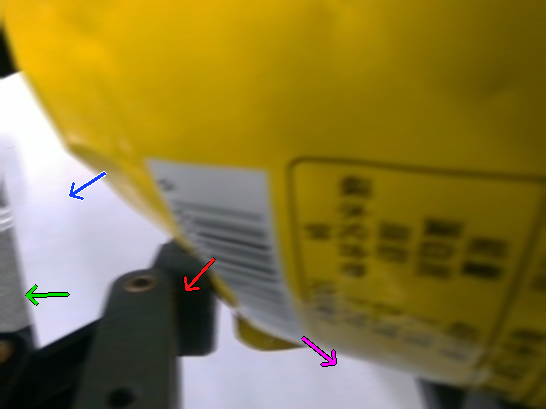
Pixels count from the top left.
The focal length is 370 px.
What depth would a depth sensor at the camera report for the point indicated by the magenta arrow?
About 156 mm.
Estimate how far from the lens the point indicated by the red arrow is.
Its depth is about 85 mm.
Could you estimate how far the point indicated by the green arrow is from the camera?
191 mm.
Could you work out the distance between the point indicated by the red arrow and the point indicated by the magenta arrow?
Best guess: 97 mm.
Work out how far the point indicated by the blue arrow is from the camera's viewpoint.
It's 230 mm away.
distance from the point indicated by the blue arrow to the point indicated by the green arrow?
68 mm
